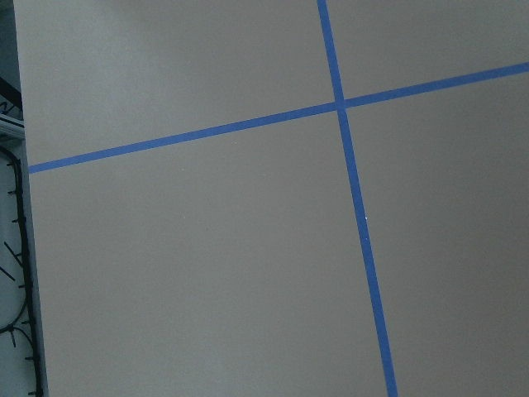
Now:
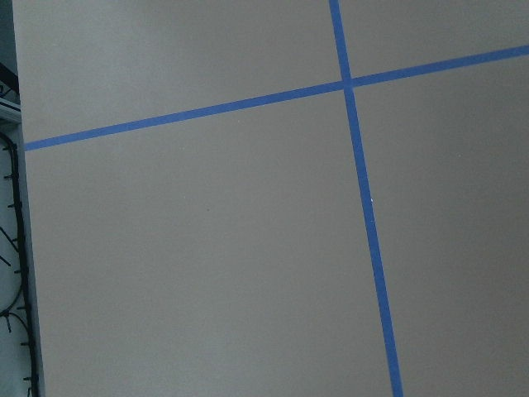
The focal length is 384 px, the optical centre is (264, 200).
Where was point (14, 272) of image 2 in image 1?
[18, 287]
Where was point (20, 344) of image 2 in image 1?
[24, 358]
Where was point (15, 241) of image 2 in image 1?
[19, 256]
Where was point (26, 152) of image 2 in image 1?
[31, 174]
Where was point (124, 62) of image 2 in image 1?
[124, 86]
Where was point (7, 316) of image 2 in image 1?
[11, 331]
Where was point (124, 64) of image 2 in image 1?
[124, 89]
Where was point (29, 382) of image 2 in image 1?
[34, 396]
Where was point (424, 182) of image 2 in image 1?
[416, 199]
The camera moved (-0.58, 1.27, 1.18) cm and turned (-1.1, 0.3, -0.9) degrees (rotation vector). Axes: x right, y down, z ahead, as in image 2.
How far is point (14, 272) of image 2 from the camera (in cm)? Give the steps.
Match in image 1: (18, 287)
Lens distortion: small
Corrected for the turn = (18, 287) rotated by (1.1, -0.3, 0.9) degrees = (15, 276)
Parallax in y = 276 - 272 = 4 px, too small to triangulate
Depth: about 127.2 cm
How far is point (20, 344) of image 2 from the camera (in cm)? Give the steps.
Match in image 1: (24, 358)
Lens distortion: small
Corrected for the turn = (24, 358) rotated by (1.1, -0.3, 0.9) degrees = (21, 346)
Parallax in y = 346 - 344 = 2 px, too small to triangulate
Depth: about 124.8 cm
